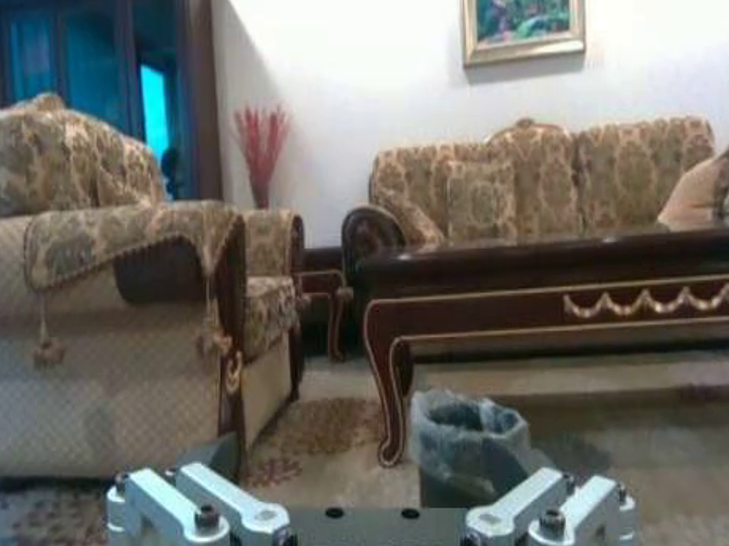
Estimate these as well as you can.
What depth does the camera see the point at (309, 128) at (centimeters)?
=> About 369.2 cm
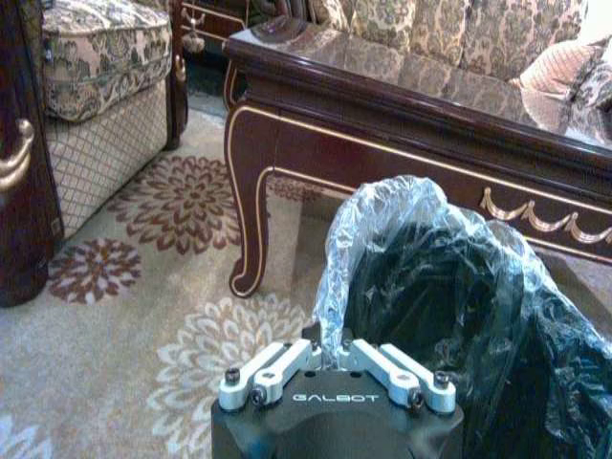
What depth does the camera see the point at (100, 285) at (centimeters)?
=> About 80.1 cm
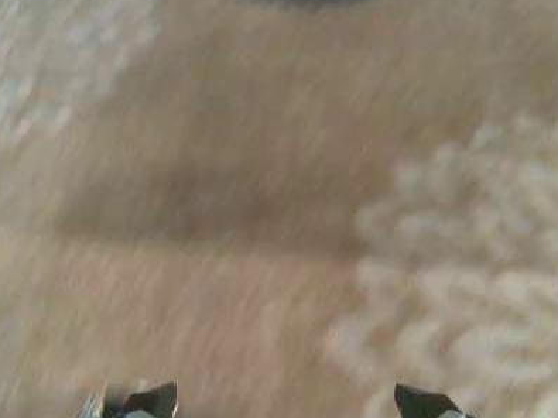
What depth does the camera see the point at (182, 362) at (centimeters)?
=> About 31.8 cm
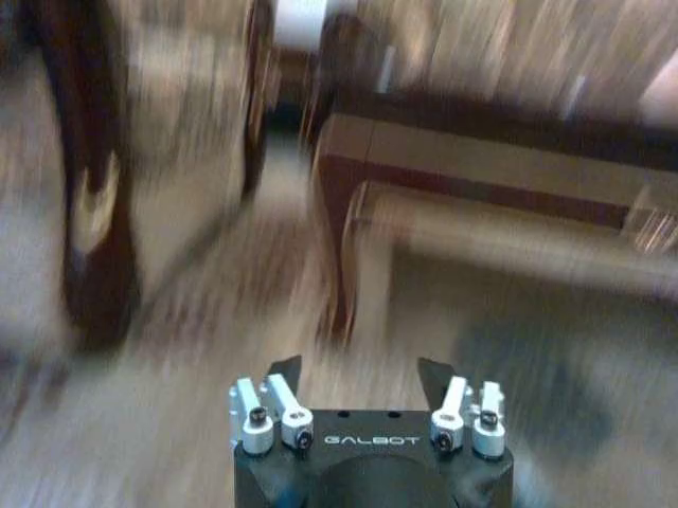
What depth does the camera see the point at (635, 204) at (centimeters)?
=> About 62.8 cm
